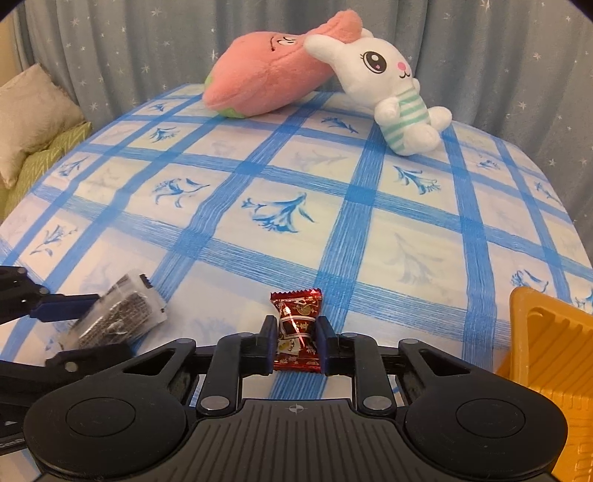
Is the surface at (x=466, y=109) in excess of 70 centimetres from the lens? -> No.
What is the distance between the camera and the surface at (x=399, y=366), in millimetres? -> 83 millimetres.
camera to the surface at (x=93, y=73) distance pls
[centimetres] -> 60.4 centimetres.
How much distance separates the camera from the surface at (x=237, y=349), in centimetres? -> 8.4 centimetres.
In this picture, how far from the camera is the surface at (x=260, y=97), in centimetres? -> 31.0 centimetres.
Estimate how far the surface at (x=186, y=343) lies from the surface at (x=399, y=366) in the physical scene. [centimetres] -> 7.2 centimetres.
